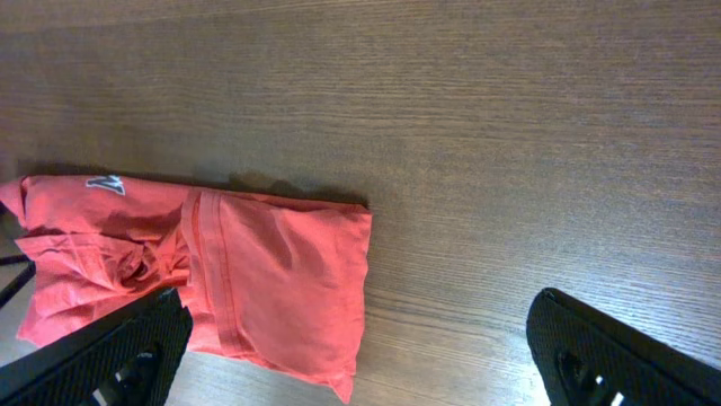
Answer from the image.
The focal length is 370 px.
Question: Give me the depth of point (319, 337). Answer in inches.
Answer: 12.1

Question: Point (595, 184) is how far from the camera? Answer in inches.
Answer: 10.5

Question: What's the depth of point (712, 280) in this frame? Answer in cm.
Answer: 25.5

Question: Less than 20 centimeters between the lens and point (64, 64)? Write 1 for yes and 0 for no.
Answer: 0

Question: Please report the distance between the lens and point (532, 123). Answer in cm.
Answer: 27.4

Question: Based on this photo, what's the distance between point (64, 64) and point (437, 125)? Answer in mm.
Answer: 429

